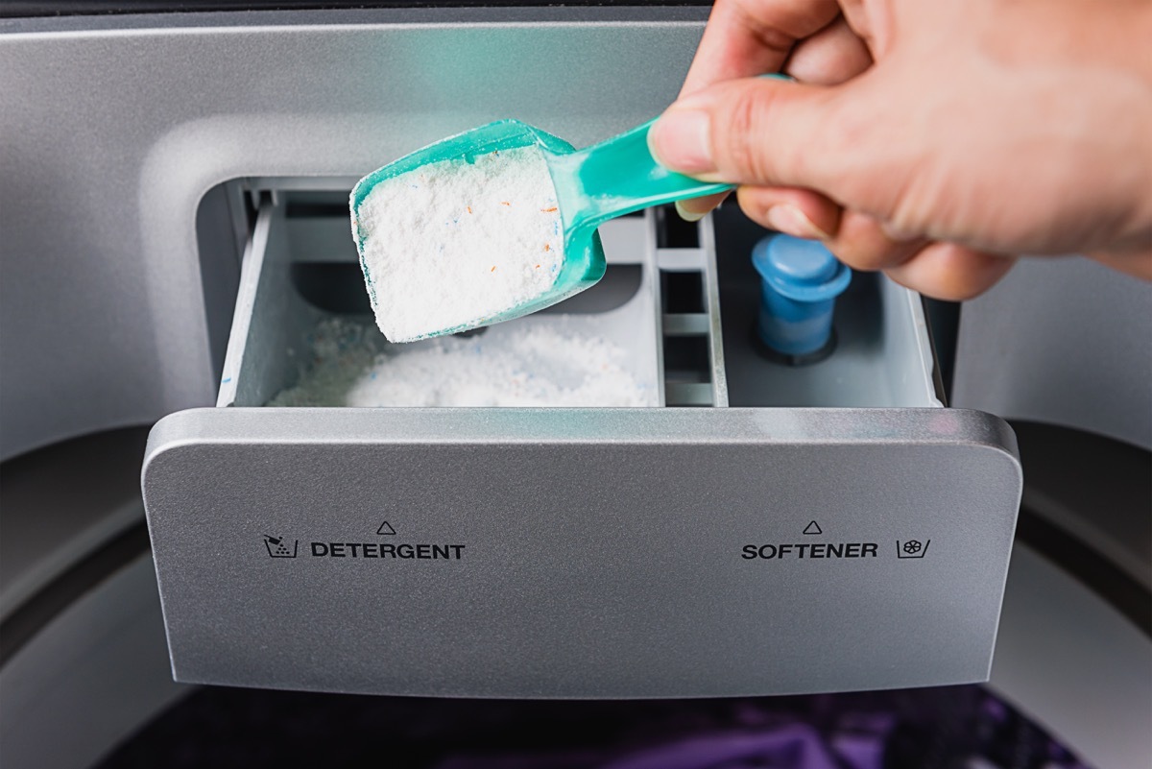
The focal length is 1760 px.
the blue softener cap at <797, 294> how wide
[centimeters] 2.5 centimeters.
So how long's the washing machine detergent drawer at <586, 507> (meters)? 0.232 meters.
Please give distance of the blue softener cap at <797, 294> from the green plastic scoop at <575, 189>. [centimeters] 9.7 centimeters.
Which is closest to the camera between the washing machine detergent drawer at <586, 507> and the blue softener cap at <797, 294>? The washing machine detergent drawer.
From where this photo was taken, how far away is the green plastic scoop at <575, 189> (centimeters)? 46.4 centimeters.
